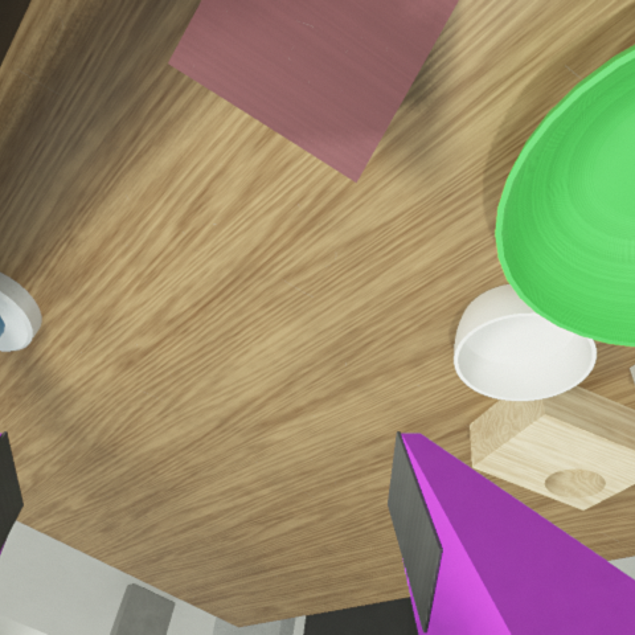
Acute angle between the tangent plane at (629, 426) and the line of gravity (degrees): 0 deg
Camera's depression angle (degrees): 45 deg
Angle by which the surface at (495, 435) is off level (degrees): 90 deg
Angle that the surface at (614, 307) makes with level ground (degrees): 60 deg
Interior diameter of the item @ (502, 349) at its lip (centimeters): 8.3 centimeters
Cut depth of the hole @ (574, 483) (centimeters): 2.3 centimeters
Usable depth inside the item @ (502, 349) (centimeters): 3.0 centimeters
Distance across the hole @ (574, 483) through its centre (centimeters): 4.4 centimeters
